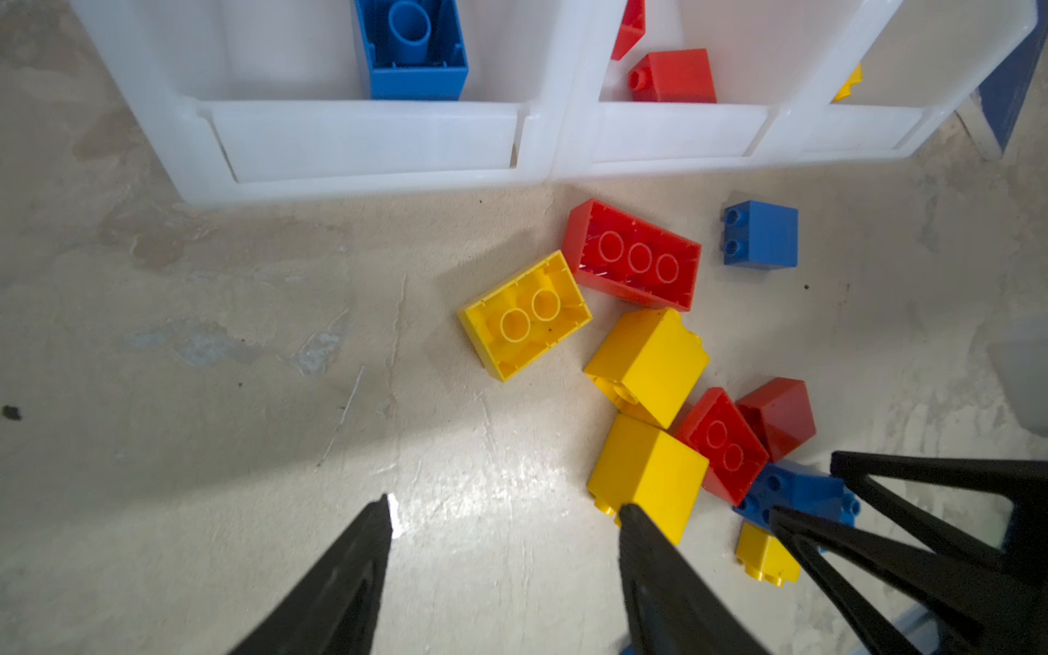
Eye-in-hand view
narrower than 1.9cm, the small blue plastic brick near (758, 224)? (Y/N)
N
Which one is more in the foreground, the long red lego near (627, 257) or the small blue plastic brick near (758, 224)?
long red lego
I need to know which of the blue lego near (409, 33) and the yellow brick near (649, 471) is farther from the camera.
yellow brick
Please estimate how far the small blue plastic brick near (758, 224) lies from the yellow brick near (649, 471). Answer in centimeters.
14.1
